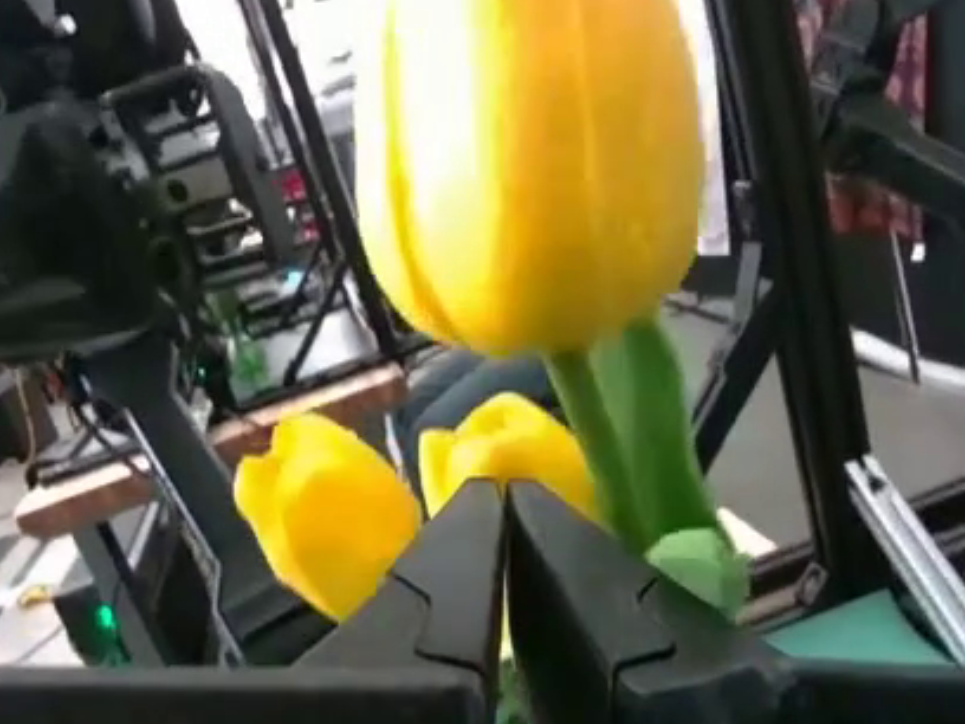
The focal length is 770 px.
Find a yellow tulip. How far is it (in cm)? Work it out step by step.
Position in the image: (325, 498)
Opposite edges: (272, 563), (379, 456)
Apparent size = √((379 - 272)² + (563 - 456)²) = 151 px
Actual size ≈ 3.1 cm
Depth = focal length × actual size / apparent size = 770 × 3.1 / 151 = 15.8 cm
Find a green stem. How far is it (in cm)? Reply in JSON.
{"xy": [571, 377], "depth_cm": 11.0}
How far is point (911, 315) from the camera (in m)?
2.657
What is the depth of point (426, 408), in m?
2.116
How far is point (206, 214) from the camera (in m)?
0.193
